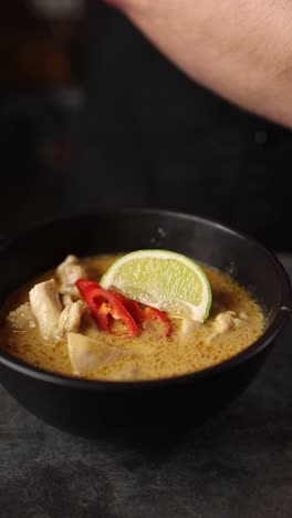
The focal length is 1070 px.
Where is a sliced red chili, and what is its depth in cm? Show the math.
Location: (105, 307)
Edge pixels: (77, 280), (136, 335)
Apparent span = sqrt((136 - 77)^2 + (335 - 280)^2) = 81 px
Real span: about 3.9 cm
Depth = focal length * real span / apparent span = 1070 * 3.9 / 81 = 51.5 cm
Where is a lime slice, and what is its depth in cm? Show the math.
Location: (162, 282)
Edge pixels: (111, 266), (211, 298)
Apparent span = sqrt((211 - 111)^2 + (298 - 266)^2) = 105 px
Real span: about 5.3 cm
Depth = focal length * real span / apparent span = 1070 * 5.3 / 105 = 54.0 cm
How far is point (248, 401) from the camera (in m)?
0.517
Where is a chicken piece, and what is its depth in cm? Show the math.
Location: (91, 354)
Edge pixels: (69, 351), (129, 354)
Apparent span = sqrt((129 - 69)^2 + (354 - 351)^2) = 60 px
Real span: about 2.8 cm
Depth = focal length * real span / apparent span = 1070 * 2.8 / 60 = 49.9 cm
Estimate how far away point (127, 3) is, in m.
0.606
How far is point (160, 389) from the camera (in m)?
0.434
